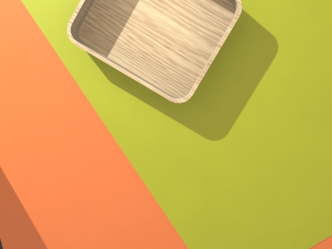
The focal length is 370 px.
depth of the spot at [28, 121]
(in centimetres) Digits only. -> 40.6
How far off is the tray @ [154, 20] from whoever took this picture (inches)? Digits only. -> 14.9
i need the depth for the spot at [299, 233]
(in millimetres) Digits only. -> 403
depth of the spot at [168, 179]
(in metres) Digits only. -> 0.404
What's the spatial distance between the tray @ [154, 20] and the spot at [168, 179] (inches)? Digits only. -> 6.8
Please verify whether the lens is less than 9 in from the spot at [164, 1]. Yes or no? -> No.
